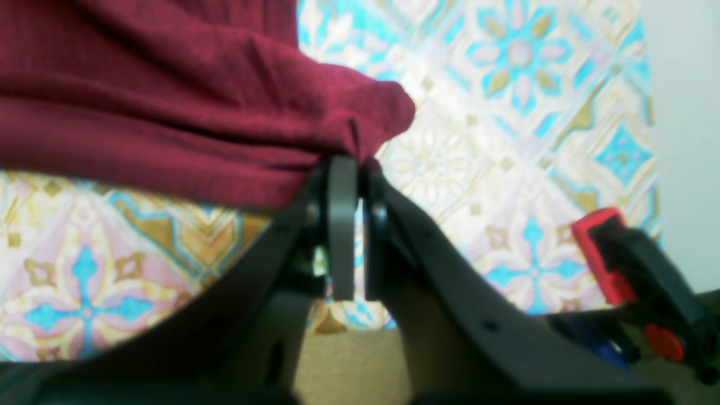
Input: Guess how far the point at 64,63 is from the lens. (in inches)
Output: 5.9 inches
Input: What is the depth separation between the t-shirt located at 206,103 and the point at 544,129, the farther of the two (inches)?
Output: 1.9 inches
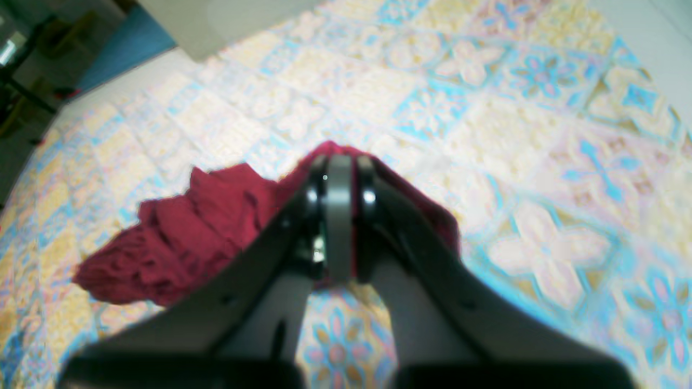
Input: Guess how far the point at 469,56 is from the lens. (in inches)
Output: 15.3 inches
Input: What is the depth separation between the point at 393,205 and the point at 308,25, the farther of the two (inches)?
Output: 20.1 inches
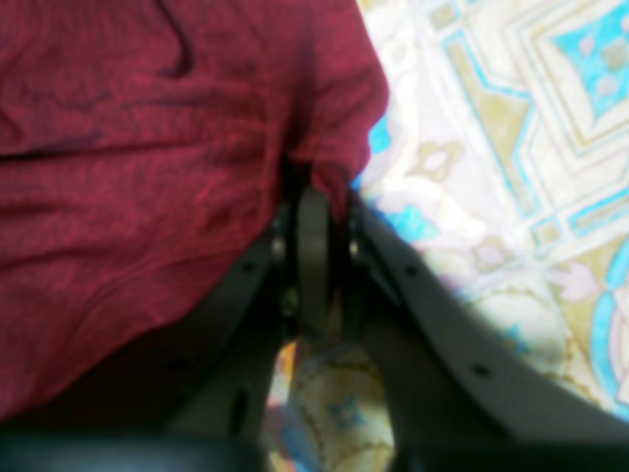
Input: Guess how far the point at 297,425 is from the lens. (in inches)
Output: 4.8 inches
Input: What is the depth separation between the point at 324,214 and the t-shirt located at 71,197, the farther of the two (inches)?
Output: 1.1 inches
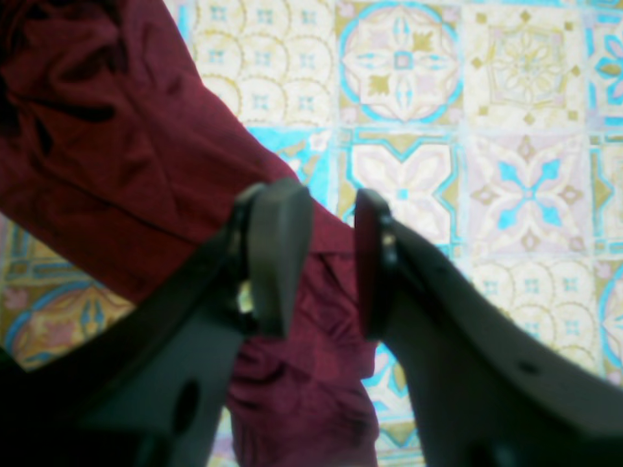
Input: Guess how far the table located at 525,162 is from the lens. (in inches)
Output: 9.4 inches
Input: What is the depth separation between the point at 463,312 and the point at 400,211, the farther of the two (inches)?
Output: 6.3 inches
